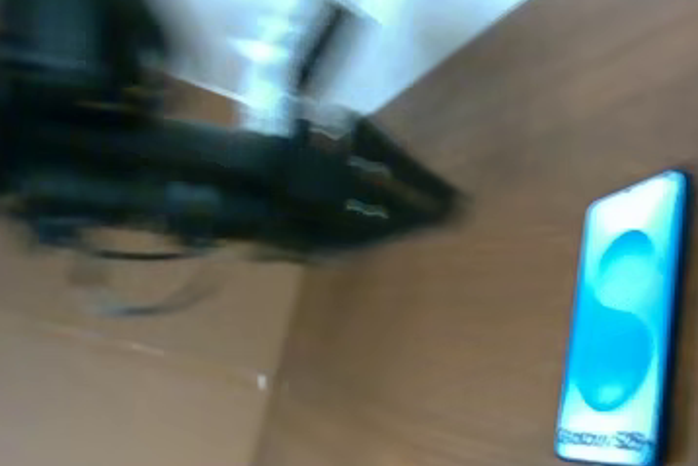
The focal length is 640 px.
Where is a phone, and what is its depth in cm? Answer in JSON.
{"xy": [619, 361], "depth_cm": 33.5}
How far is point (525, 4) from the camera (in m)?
0.576
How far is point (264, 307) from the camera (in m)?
1.008
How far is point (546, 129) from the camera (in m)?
0.484
